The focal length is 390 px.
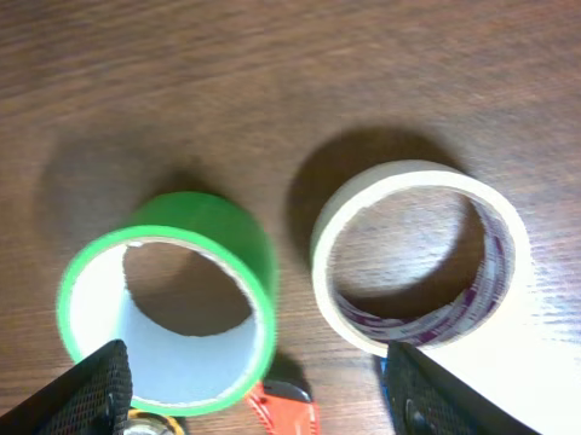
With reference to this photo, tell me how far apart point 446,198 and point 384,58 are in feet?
0.23

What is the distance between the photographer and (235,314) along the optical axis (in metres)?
0.21

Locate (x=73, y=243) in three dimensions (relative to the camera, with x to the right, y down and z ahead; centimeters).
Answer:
(-11.4, 1.4, 19.6)

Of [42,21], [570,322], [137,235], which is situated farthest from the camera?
[570,322]

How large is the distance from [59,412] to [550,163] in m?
0.20

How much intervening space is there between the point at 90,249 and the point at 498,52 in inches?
7.20

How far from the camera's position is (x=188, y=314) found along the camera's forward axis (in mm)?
209

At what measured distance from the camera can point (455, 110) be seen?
17.6cm

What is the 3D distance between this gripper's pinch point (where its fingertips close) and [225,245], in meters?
0.06

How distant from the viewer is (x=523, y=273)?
0.566ft

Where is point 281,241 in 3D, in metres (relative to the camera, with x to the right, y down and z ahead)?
(-0.005, 0.012, 0.196)

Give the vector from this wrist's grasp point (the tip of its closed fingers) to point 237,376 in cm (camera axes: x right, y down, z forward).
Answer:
(-1.5, 3.4, 7.3)

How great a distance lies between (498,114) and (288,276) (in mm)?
121

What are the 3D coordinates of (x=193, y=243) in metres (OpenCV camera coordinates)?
(-0.036, 0.010, 0.142)

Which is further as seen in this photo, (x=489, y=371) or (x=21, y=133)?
(x=489, y=371)

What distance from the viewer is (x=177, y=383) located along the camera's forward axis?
0.18 metres

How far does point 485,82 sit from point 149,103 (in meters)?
0.15

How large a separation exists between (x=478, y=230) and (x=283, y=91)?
11.3 cm

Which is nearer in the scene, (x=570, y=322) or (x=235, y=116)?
(x=235, y=116)

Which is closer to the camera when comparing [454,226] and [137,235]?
[137,235]

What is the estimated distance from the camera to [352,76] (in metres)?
0.17

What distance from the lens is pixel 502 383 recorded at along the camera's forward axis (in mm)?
222

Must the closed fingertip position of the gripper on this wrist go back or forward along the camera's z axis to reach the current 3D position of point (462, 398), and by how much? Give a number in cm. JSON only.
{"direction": "back", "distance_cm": 2.6}

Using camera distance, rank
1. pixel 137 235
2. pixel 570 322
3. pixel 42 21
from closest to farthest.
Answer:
pixel 137 235
pixel 42 21
pixel 570 322

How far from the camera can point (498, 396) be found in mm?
225

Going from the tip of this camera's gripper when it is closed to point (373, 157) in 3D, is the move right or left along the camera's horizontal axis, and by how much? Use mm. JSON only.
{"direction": "right", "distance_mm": 45}

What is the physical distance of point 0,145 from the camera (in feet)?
0.59
